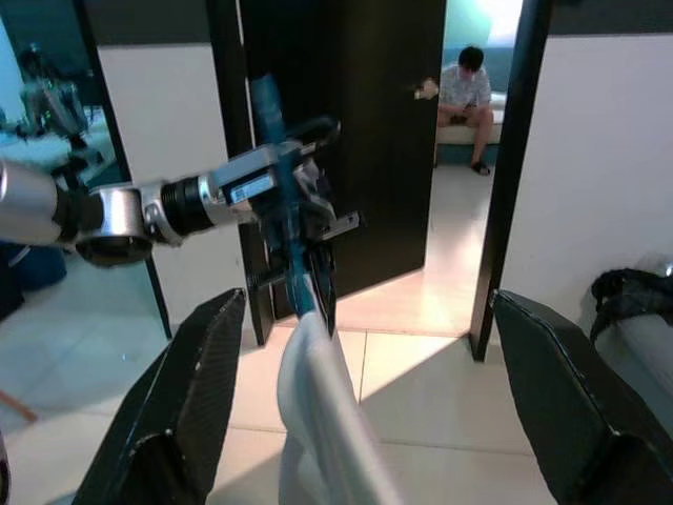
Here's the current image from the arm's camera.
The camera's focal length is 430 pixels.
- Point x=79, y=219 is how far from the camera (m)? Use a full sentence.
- Looking through the camera, point x=79, y=219 is about 0.378 m away.
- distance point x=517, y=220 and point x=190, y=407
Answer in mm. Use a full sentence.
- The distance separating point x=517, y=220 and point x=190, y=407 is roughly 1186 mm.
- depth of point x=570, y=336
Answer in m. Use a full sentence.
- Point x=570, y=336 appears at a camera distance of 0.084 m.
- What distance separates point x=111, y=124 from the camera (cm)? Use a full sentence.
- Looking through the camera, point x=111, y=124 is about 117.8 cm away.
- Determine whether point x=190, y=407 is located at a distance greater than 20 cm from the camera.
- No
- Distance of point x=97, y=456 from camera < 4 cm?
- No
